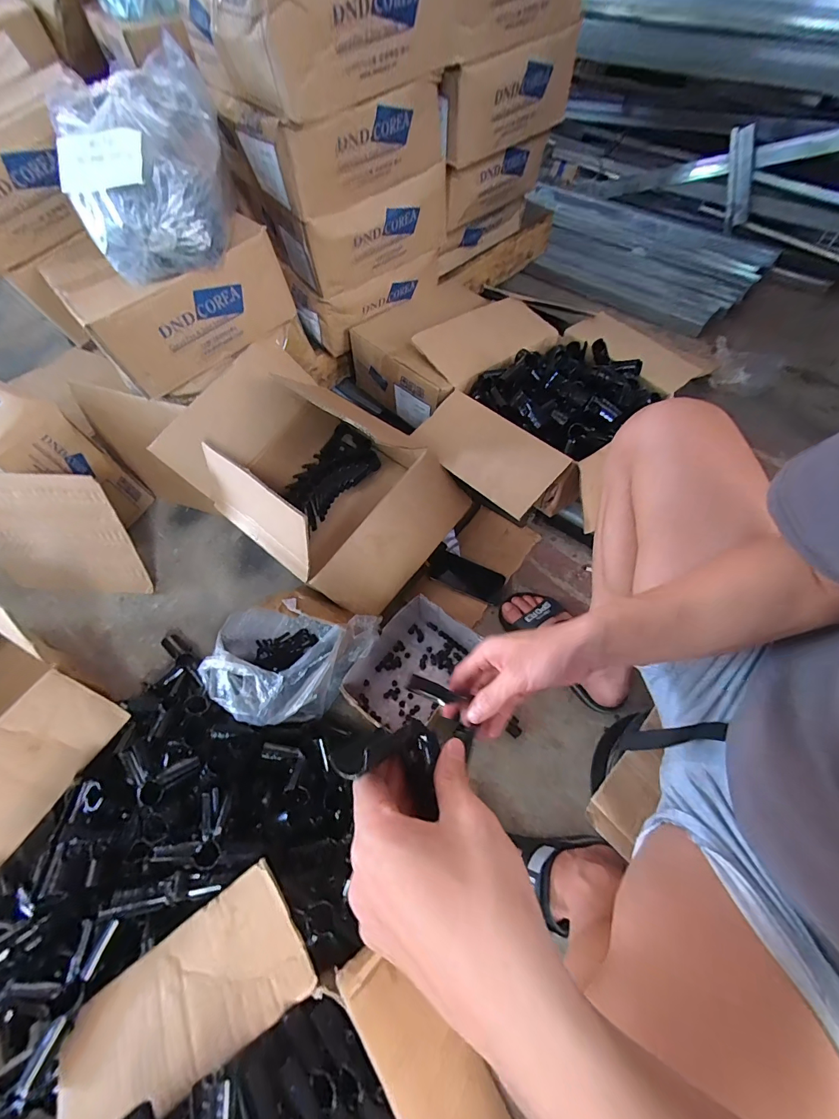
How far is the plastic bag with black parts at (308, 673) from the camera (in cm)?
66.7
